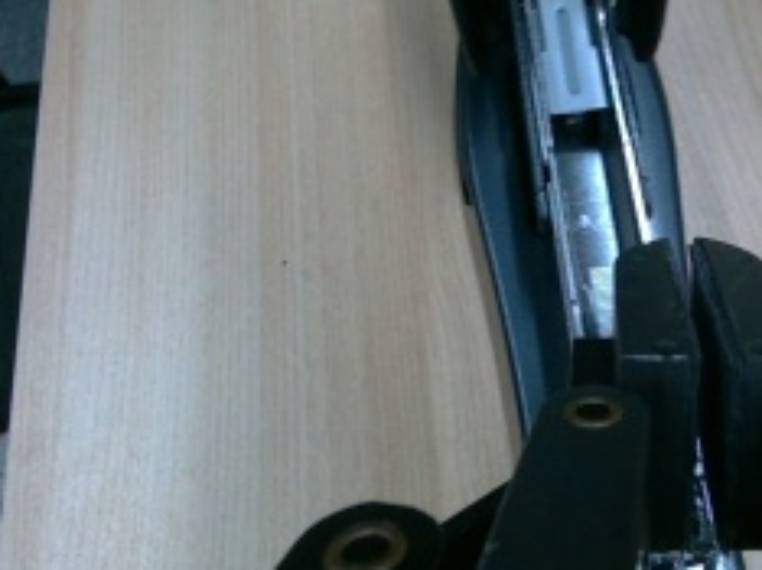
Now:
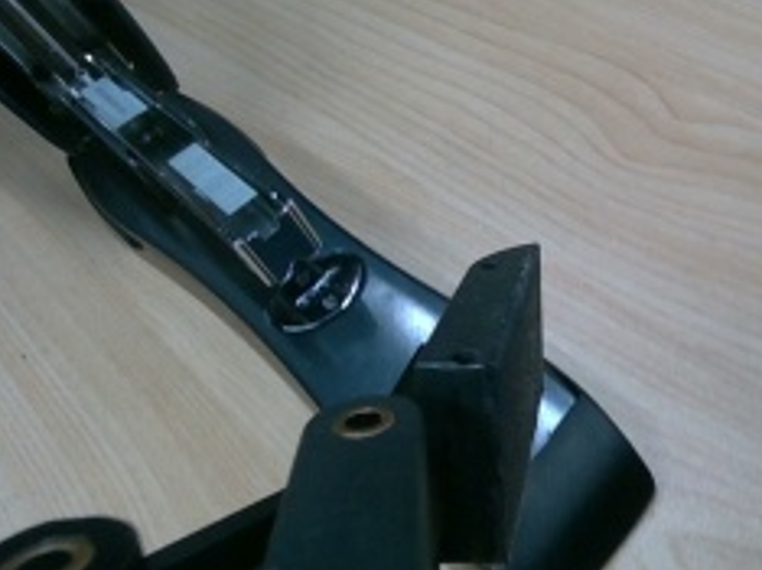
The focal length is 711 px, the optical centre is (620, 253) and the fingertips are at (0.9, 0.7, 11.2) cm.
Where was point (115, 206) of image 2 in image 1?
[480, 145]
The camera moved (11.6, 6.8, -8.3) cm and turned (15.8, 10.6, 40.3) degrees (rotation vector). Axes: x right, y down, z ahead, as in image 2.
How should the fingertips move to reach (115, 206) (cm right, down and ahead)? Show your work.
Same point in image 1: (480, 145)
Lens distortion: small
Corrected for the turn = (480, 145) rotated by (-15.8, -10.6, -40.3) degrees = (372, 499)
Disparity in y = 499 - 206 = 293 px
Pixels from centre = 499 - 253 = 246 px
Depth = (focal length * move down - pixels from centre * move ahead) / disparity = (711 * 6.8 - 246 * (-8.3)) / 293 = (4834.8 - (-2041.8)) / 293 = 6876.6 / 293 = 23.5 cm
Right of the camera: about -16.9 cm
Down from the camera: about -1.5 cm
Offset = (right, down, depth) - fingertips = (-16.9, -1.5, 23.5) - (0.9, 0.7, 11.2) = (-17.8, -2.2, 12.3) cm
Would the fingertips close on that exact spot? no
